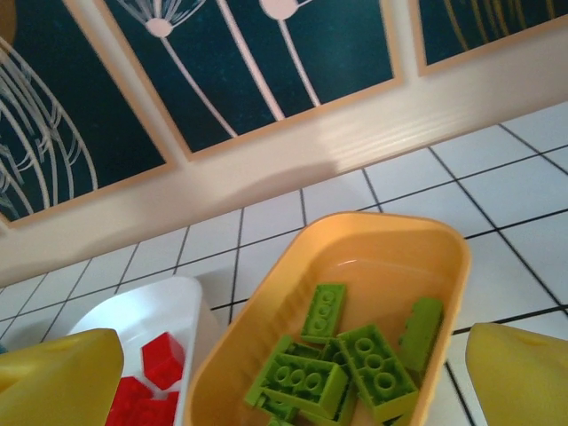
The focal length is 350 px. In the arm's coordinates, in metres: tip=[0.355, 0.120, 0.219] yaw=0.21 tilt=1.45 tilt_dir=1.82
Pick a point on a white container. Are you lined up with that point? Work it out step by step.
White container: at (170, 305)
Going straight down, the gripper lands: below the image
Gap right in the image ≈ -0.207 m
Gap up in the image ≈ 0.220 m
Image right, in the arm's axes = (cos(yaw), sin(yaw)) = (cos(0.21), sin(0.21)) = (0.978, 0.208)
Image up, in the arm's axes = (-sin(yaw), cos(yaw)) = (-0.208, 0.978)
Move = gap right × image right + gap up × image up = -0.207 × (0.978, 0.208) + 0.220 × (-0.208, 0.978) = (-0.248, 0.172) m
Target = tip + move = (0.355, 0.120) + (-0.248, 0.172) = (0.107, 0.292) m
Length of the move = √((-0.248)² + 0.172²) = 0.302 m
Lined up (within 0.02 m)? 0.302 ≥ 0.02, so no
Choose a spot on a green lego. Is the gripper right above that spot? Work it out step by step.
Green lego: at (328, 301)
Going straight down, the gripper lands: below the image
Gap right in the image ≈ -0.028 m
Gap up in the image ≈ 0.182 m
Image right, in the arm's axes = (cos(yaw), sin(yaw)) = (cos(0.21), sin(0.21)) = (0.978, 0.208)
Image up, in the arm's axes = (-sin(yaw), cos(yaw)) = (-0.208, 0.978)
Move = gap right × image right + gap up × image up = -0.028 × (0.978, 0.208) + 0.182 × (-0.208, 0.978) = (-0.065, 0.172) m
Target = tip + move = (0.355, 0.120) + (-0.065, 0.172) = (0.290, 0.292) m
Length of the move = √((-0.065)² + 0.172²) = 0.184 m
Lined up (within 0.02 m)? 0.184 ≥ 0.02, so no
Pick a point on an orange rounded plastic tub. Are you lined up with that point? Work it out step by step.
Orange rounded plastic tub: at (393, 261)
Going straight down, the gripper lands: below the image
Gap right in the image ≈ 0.044 m
Gap up in the image ≈ 0.215 m
Image right, in the arm's axes = (cos(yaw), sin(yaw)) = (cos(0.21), sin(0.21)) = (0.978, 0.208)
Image up, in the arm's axes = (-sin(yaw), cos(yaw)) = (-0.208, 0.978)
Move = gap right × image right + gap up × image up = 0.044 × (0.978, 0.208) + 0.215 × (-0.208, 0.978) = (-0.002, 0.219) m
Target = tip + move = (0.355, 0.120) + (-0.002, 0.219) = (0.353, 0.339) m
Length of the move = √((-0.002)² + 0.219²) = 0.219 m
Lined up (within 0.02 m)? 0.219 ≥ 0.02, so no
